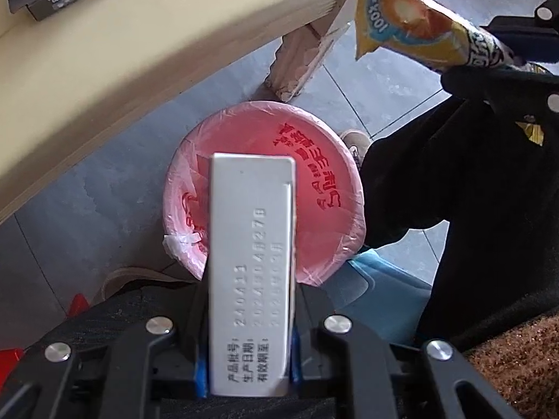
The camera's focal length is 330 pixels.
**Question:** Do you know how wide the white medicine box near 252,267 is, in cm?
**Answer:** 1.9

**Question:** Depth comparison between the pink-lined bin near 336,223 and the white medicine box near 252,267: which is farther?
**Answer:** pink-lined bin

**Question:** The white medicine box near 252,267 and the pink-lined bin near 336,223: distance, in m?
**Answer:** 0.406

